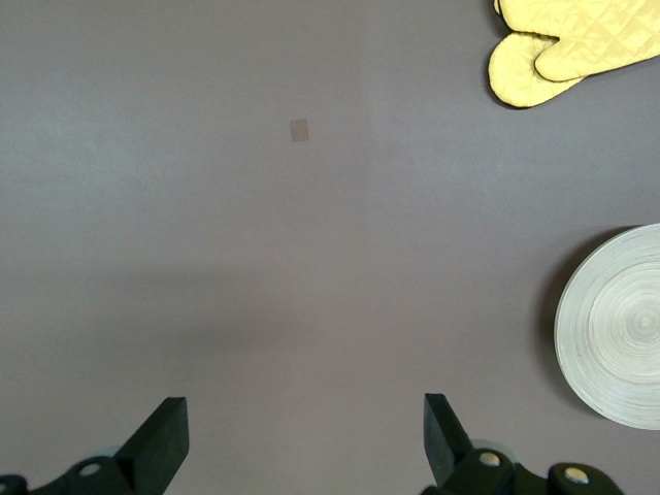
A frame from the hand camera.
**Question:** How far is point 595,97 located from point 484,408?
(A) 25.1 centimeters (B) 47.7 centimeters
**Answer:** (B) 47.7 centimeters

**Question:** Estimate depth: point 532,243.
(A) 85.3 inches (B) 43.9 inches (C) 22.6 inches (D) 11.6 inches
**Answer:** (C) 22.6 inches

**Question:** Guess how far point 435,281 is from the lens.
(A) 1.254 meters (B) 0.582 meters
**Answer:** (B) 0.582 meters

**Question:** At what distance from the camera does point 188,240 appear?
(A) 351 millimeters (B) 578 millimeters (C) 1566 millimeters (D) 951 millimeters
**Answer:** (B) 578 millimeters

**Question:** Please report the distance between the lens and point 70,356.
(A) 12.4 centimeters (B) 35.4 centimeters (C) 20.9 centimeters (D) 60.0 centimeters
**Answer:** (D) 60.0 centimeters

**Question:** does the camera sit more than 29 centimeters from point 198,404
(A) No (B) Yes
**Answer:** (B) Yes

